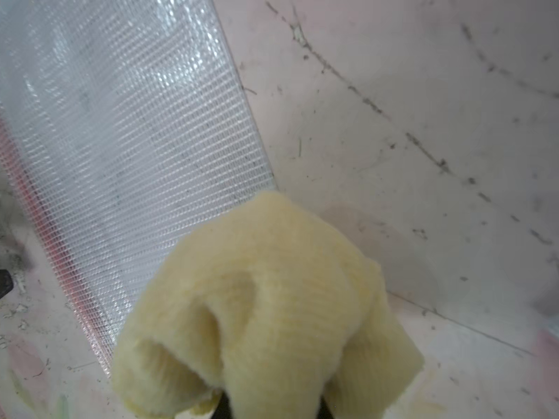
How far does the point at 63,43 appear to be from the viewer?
11.9 cm

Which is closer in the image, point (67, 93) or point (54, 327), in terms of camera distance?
point (67, 93)

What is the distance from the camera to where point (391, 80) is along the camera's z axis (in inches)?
3.51

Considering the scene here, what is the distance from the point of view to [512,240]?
0.092 m

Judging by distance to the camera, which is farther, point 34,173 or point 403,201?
point 34,173

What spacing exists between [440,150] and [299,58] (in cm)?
6.3

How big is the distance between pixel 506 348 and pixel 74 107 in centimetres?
23.7

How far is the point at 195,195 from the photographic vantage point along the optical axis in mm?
121

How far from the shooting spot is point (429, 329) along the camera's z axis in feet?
0.354

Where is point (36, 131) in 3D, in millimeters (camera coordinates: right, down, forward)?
(-155, -46, 139)

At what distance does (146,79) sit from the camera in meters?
0.112

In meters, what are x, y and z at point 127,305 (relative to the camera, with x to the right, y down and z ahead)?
(-0.105, 0.061, 0.155)

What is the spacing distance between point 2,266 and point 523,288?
34.4 cm

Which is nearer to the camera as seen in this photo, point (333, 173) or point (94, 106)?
point (333, 173)

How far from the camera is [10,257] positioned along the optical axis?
181 mm

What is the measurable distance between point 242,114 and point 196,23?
0.042m

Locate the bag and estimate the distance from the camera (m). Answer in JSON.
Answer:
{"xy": [122, 144], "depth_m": 0.124}

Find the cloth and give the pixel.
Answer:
[261, 308]

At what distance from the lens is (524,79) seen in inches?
3.17
